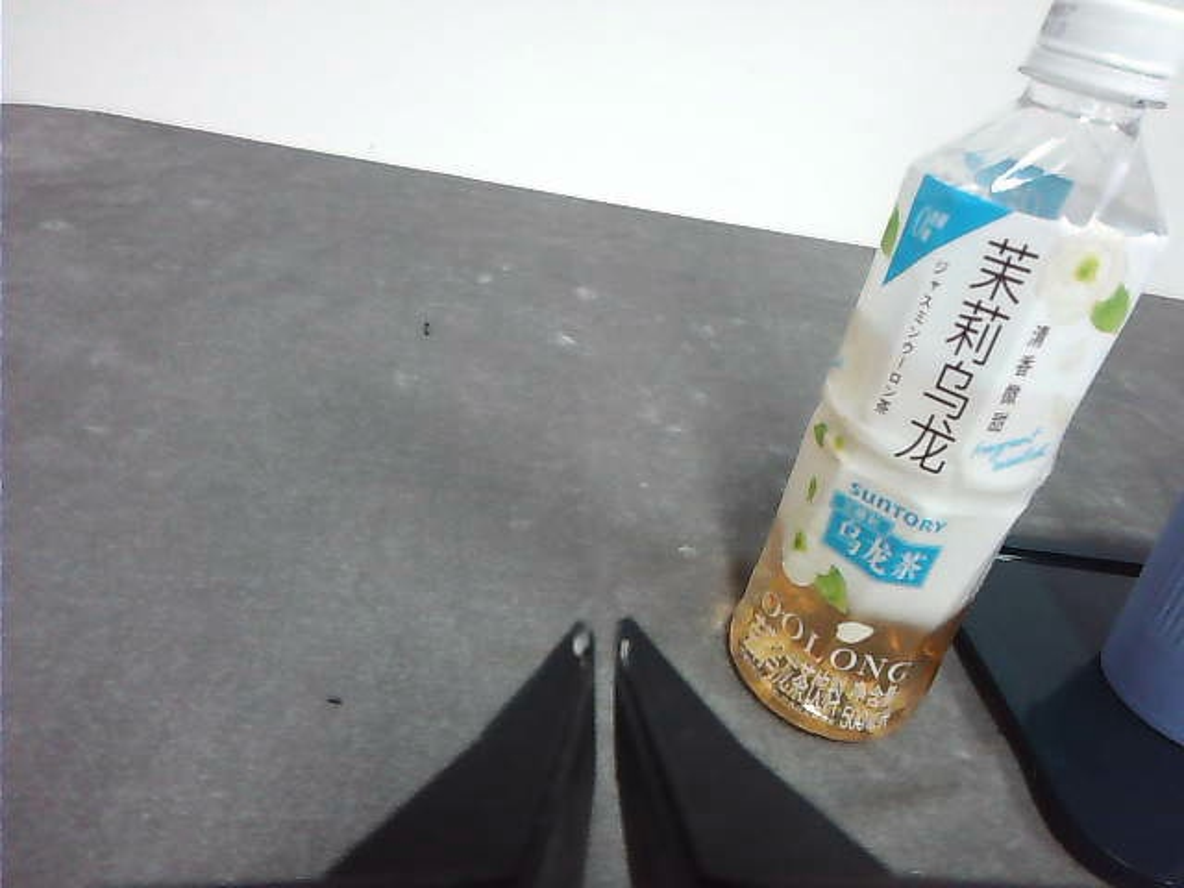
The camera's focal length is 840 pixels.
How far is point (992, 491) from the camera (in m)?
0.214
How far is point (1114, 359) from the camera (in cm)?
62.5
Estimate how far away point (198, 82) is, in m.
0.639
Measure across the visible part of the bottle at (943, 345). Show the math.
True size ≈ 5.8 cm
Endpoints: (857, 305), (1074, 407)
Size in the image = √((1074 − 857)² + (407 − 305)²) = 240 px
